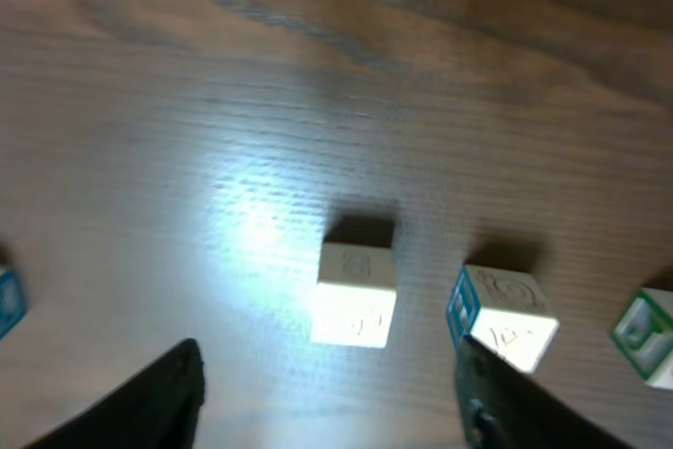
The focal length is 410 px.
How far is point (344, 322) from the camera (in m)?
0.156
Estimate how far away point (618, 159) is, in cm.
15.1
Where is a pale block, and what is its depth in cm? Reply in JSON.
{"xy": [357, 282], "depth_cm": 15.2}
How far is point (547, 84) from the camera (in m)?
0.140
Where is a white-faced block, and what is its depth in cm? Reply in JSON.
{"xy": [497, 307], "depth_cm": 15.3}
